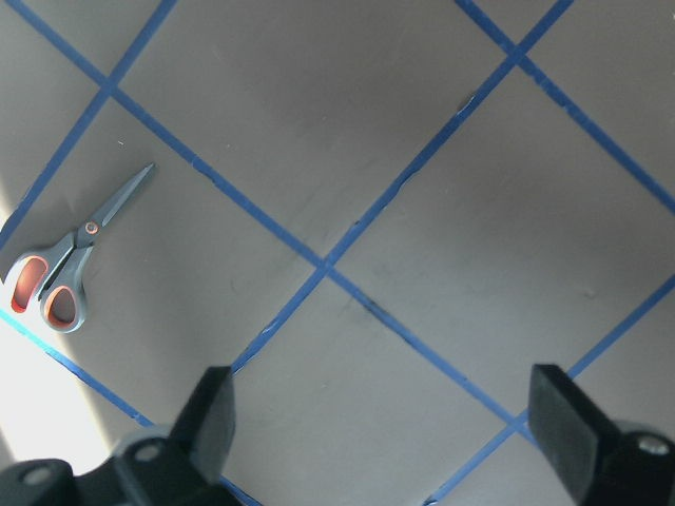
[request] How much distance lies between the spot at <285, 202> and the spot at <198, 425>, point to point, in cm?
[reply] Looks like 33.1cm.
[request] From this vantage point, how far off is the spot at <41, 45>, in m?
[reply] I'd say 0.410m.
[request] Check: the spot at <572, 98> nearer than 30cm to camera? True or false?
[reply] false
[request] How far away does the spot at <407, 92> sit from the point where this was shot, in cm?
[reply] The depth is 40.5cm.
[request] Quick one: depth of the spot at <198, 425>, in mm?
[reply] It's 109mm away.
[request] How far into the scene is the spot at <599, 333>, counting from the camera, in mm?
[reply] The spot at <599, 333> sits about 444mm away.
